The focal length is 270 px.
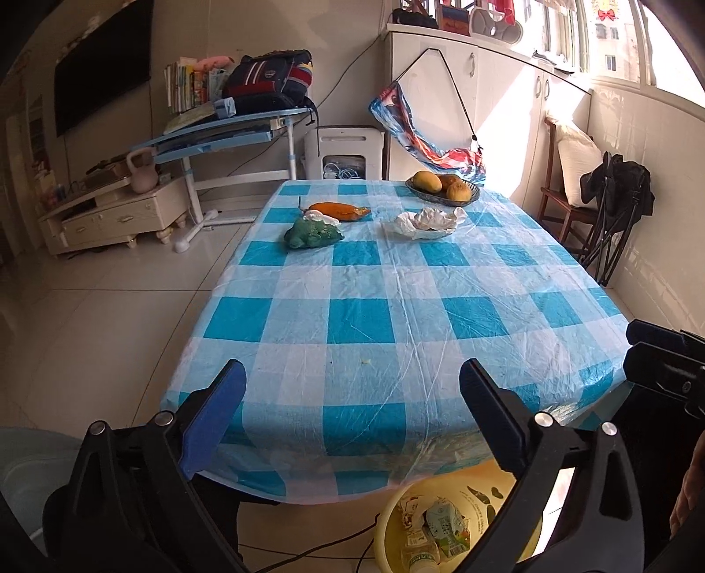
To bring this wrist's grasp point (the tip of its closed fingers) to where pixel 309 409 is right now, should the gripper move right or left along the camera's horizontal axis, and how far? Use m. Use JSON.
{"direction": "left", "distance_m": 0.027}

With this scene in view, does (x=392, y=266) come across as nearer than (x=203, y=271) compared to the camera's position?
Yes

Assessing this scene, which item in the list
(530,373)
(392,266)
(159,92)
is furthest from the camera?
(159,92)

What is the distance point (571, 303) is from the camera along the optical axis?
0.239m

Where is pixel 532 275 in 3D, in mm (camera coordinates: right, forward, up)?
(226, 285, 13)

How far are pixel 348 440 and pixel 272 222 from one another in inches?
12.71

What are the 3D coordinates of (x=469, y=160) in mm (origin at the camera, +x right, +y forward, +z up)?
(553, 1082, 584)

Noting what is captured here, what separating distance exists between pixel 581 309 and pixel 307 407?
308 millimetres

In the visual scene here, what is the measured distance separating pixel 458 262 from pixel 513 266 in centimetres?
8.0

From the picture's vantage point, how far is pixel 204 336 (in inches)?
8.36

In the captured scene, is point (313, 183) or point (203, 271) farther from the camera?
point (203, 271)

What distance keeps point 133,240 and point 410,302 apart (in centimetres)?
168.6

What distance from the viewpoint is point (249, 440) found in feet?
0.545

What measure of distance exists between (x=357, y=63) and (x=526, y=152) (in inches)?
38.72

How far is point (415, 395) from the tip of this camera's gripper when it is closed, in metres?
0.074

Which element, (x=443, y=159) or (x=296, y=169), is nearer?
(x=443, y=159)

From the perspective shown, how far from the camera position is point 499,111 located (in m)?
0.957

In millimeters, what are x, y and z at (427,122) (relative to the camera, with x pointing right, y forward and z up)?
(340, 1023, 730)

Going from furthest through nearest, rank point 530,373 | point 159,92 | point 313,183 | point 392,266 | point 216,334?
point 159,92, point 313,183, point 392,266, point 216,334, point 530,373

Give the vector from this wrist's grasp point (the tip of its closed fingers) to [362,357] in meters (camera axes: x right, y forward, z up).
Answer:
(0.009, 0.072, -0.019)

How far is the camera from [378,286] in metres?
0.272

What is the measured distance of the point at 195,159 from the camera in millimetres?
1279

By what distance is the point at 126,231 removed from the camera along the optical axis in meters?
1.154

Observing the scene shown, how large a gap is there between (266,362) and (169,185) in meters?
1.428

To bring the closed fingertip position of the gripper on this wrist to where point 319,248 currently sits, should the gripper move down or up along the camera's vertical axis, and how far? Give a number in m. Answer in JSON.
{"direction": "up", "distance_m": 0.081}

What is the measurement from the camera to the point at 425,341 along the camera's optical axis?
0.706 ft

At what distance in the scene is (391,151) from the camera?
1.128m
